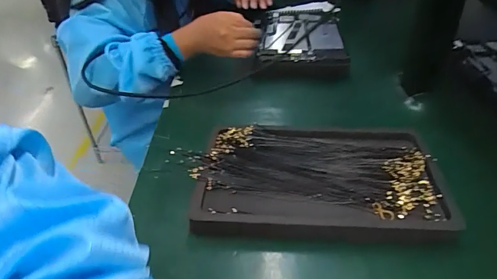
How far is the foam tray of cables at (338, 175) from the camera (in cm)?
40.1
